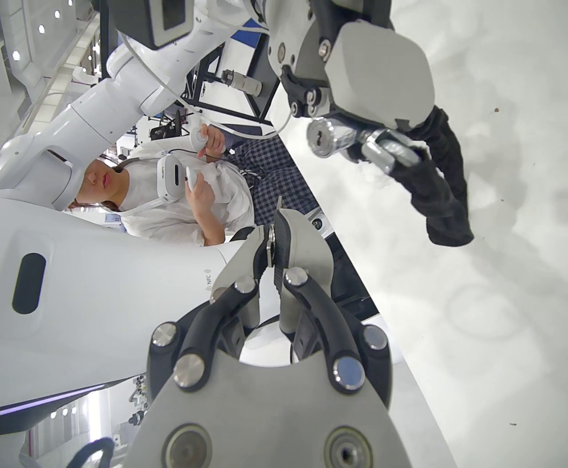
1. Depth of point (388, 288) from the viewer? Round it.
35 cm
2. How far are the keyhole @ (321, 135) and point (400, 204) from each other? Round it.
29 cm
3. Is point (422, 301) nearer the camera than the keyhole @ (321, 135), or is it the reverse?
the keyhole @ (321, 135)
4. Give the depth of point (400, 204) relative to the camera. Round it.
33 cm
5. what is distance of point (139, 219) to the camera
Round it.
69 cm
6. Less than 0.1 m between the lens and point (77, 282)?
no
